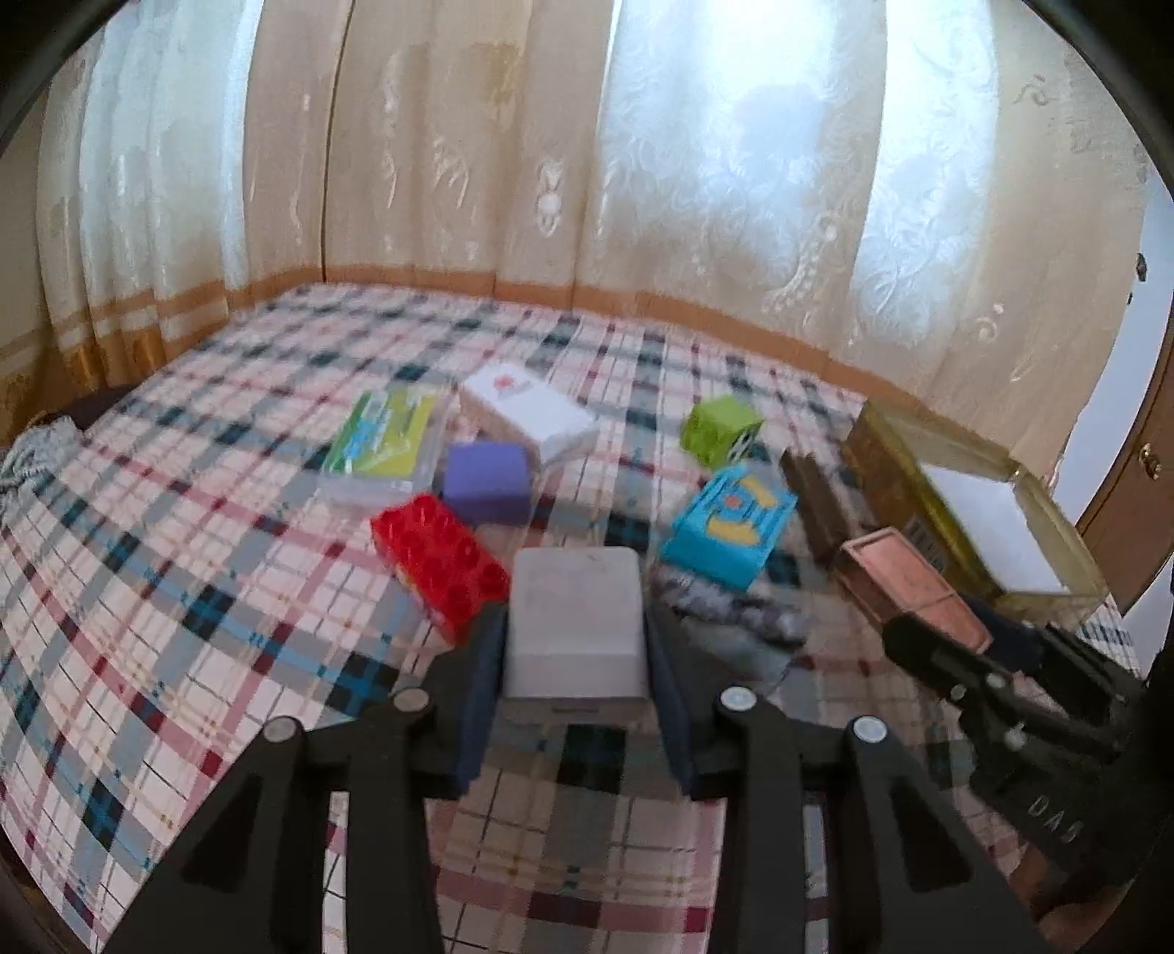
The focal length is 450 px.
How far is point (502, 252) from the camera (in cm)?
40.7
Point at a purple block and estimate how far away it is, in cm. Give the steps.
Position in the image: (486, 478)
Edge pixels: (443, 482), (530, 484)
Size in pixels = √((530 − 443)² + (484 − 482)²) = 87 px
Actual size ≈ 3.9 cm
Depth = focal length × actual size / size in pixels = 450 × 3.9 / 87 = 20.2 cm
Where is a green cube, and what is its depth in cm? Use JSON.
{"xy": [719, 432], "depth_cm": 25.2}
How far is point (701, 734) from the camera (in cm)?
7.0
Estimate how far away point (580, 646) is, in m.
0.105
